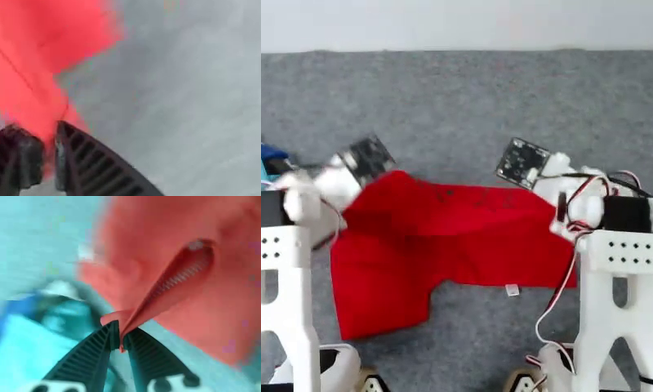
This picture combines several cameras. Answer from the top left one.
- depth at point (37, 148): 12.1 centimetres.
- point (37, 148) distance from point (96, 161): 1.7 centimetres.
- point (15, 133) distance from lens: 12.2 centimetres.
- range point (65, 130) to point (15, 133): 1.4 centimetres.
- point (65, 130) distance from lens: 12.8 centimetres.
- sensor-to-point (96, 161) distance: 11.6 centimetres.
